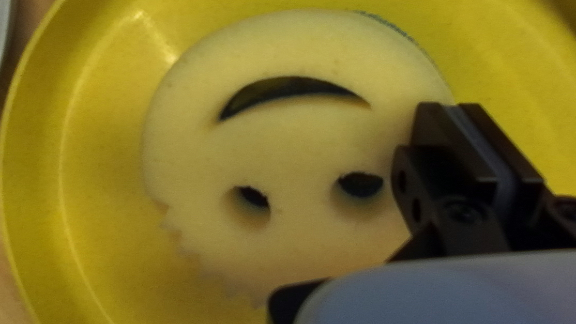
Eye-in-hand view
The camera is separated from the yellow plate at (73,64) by 20.8 cm.
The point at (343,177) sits 17.9 cm from the camera.
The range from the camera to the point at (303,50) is 15.3 cm.
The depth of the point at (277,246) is 18.2 cm.
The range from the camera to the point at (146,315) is 24.5 cm.
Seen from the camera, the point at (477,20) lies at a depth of 19.6 cm.
